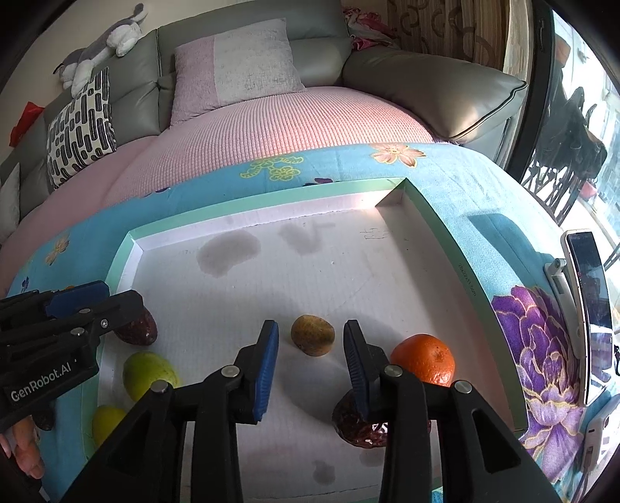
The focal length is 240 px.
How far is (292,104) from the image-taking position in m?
0.45

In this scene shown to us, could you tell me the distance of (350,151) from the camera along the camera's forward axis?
29.5 cm

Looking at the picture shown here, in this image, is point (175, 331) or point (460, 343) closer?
point (460, 343)

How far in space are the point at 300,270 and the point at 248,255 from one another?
4.8cm

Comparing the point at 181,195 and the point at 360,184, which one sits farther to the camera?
the point at 181,195

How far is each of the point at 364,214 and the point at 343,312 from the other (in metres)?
0.10

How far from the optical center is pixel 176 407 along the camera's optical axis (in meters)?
0.06

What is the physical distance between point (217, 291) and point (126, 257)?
0.12 meters

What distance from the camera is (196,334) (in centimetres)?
15.6

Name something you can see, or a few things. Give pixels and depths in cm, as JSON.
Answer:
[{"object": "sofa", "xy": [426, 81], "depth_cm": 36.5}]

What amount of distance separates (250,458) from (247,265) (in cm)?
14.6

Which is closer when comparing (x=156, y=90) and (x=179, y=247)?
(x=179, y=247)

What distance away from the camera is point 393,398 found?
0.222ft

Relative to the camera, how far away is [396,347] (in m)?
0.12

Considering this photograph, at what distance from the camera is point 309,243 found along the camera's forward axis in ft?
0.66

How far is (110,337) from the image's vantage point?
15.4 centimetres

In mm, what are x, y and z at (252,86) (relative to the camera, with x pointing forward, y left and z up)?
(503, 155, 498)

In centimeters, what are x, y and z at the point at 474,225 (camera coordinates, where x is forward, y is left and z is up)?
(19.5, -16.7, 4.1)
